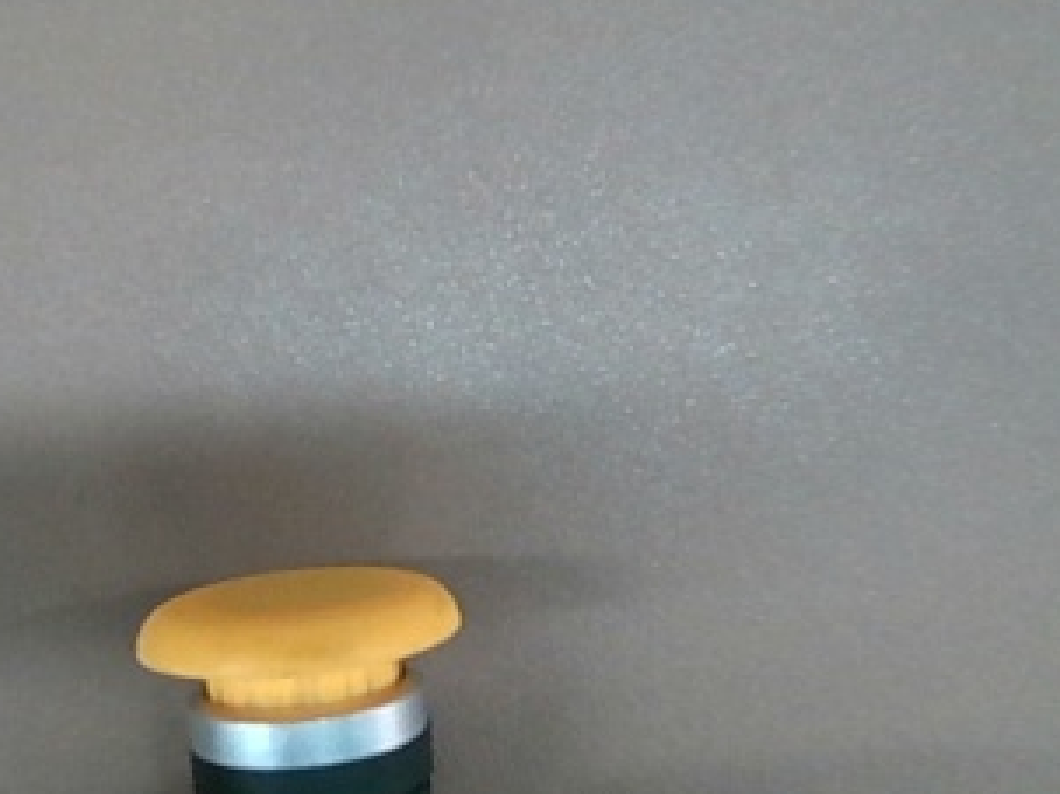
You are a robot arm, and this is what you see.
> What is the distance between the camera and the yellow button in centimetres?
About 16.5 cm from the camera.
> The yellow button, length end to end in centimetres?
3.8 cm, roughly.
